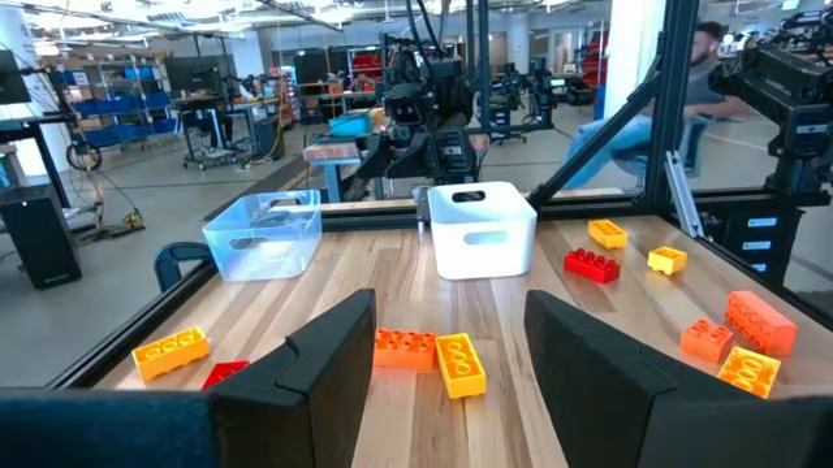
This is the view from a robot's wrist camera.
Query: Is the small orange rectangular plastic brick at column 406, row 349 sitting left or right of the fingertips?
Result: left
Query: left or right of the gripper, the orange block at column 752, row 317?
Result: right
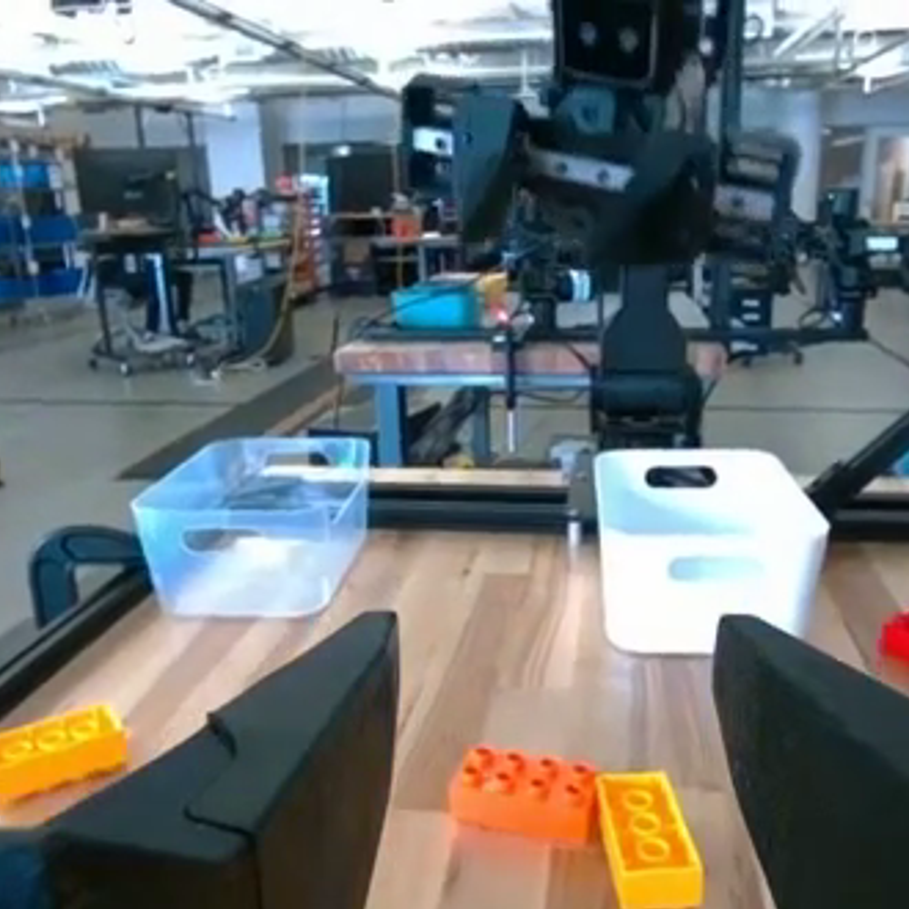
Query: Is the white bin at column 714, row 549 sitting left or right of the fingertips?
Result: right
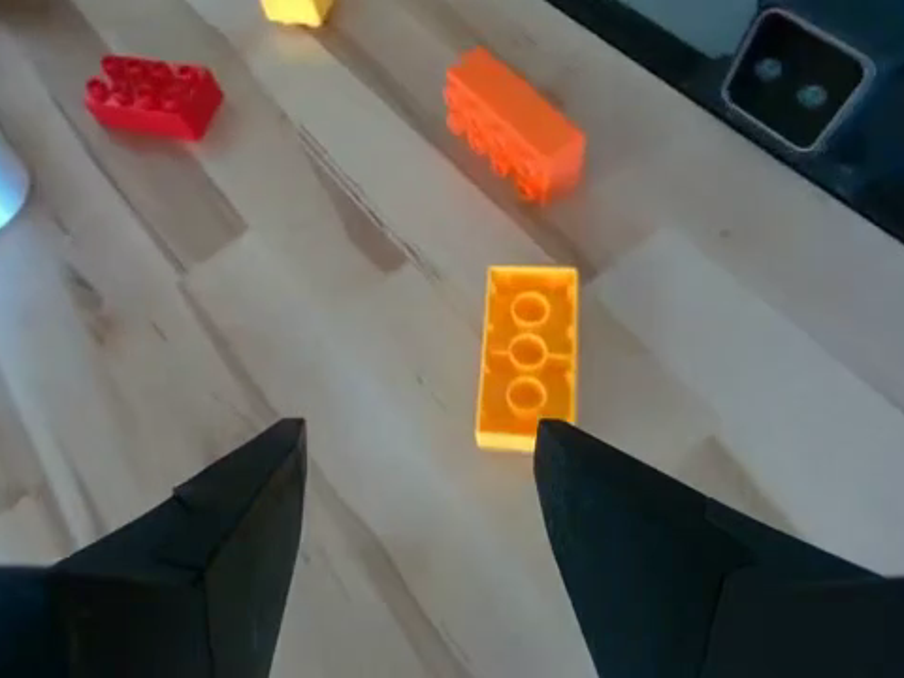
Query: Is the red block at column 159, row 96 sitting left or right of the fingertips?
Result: left
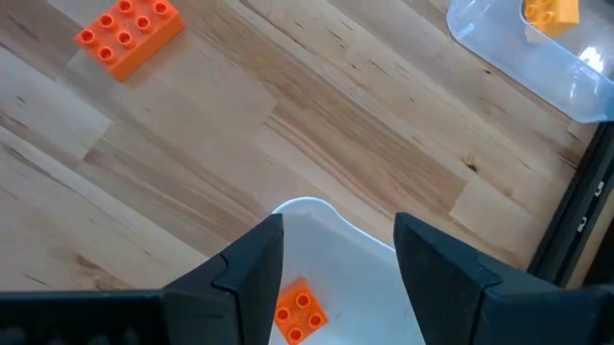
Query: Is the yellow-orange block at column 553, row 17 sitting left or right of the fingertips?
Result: right
